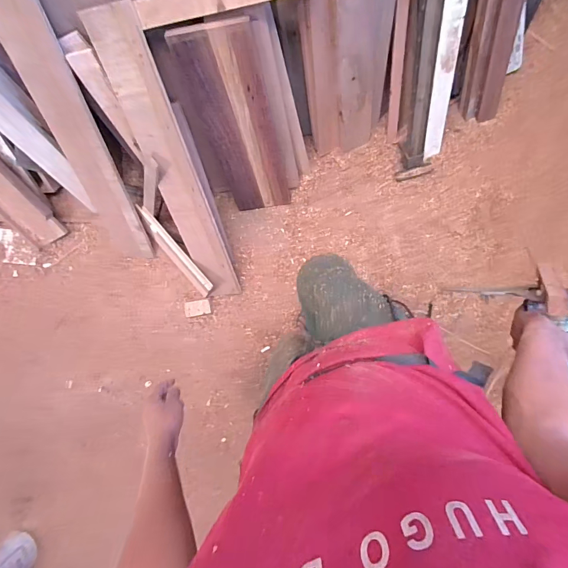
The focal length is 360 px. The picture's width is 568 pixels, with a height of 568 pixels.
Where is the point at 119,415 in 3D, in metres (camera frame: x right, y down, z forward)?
(-0.766, 0.605, 1.740)

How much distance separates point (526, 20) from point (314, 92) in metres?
0.819

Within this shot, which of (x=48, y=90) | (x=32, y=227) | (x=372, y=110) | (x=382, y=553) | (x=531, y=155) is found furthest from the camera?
(x=32, y=227)

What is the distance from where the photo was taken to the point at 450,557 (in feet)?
0.545

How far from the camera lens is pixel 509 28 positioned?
1113mm

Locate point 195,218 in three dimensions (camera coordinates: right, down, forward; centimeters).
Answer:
(-32.3, -24.4, 130.7)

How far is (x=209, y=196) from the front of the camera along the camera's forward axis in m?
1.349

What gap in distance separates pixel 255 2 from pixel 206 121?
39.6 cm

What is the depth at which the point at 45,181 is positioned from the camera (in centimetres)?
169.4

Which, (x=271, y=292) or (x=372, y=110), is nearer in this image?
(x=372, y=110)

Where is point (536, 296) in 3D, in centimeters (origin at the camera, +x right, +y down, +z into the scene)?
(42.0, 1.9, 59.6)

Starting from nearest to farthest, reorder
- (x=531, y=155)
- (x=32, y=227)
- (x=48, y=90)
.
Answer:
(x=48, y=90), (x=531, y=155), (x=32, y=227)

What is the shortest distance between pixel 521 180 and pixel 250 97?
1.161 m

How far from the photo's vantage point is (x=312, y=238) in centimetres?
154.8

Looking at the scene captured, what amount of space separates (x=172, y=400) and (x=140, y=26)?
0.933 metres

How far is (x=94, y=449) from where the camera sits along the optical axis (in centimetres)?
177.4

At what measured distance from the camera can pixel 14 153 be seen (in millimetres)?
1528

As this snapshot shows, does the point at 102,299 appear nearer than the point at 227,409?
No

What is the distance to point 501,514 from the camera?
183 mm

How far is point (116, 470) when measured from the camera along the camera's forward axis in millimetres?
1853

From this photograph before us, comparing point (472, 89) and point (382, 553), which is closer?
point (382, 553)

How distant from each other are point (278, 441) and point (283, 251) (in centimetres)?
128.4

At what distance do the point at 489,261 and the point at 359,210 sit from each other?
1.822 ft
